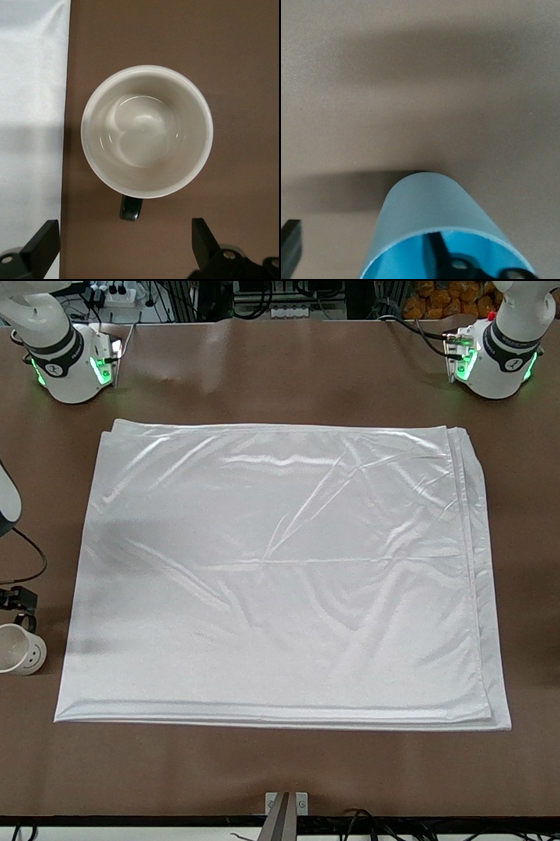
The TCP, moving up or down in the tool frame to center on the blue cup @ (429,207), needs to go 3 cm up.
Measured sideways from the fingers, the position of the blue cup @ (429,207) is 3 cm right.
